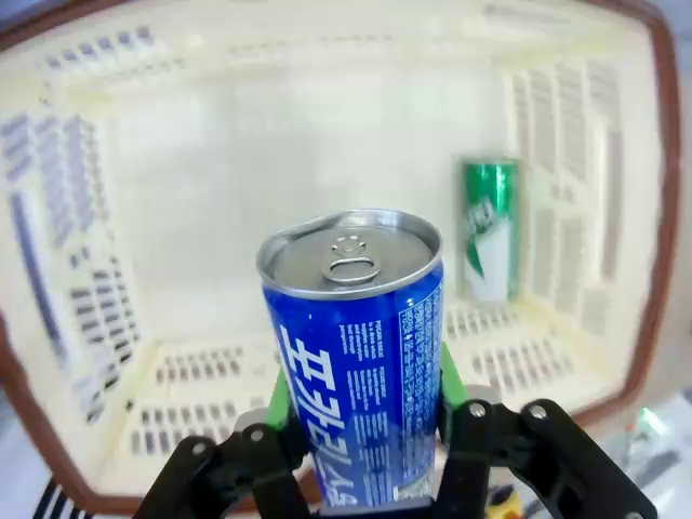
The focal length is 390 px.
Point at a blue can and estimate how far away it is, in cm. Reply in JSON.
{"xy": [355, 357], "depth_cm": 9.1}
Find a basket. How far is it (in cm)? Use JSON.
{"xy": [303, 141], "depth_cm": 32.2}
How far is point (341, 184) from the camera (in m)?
0.339
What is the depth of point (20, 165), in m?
0.158
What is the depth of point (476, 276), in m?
0.347
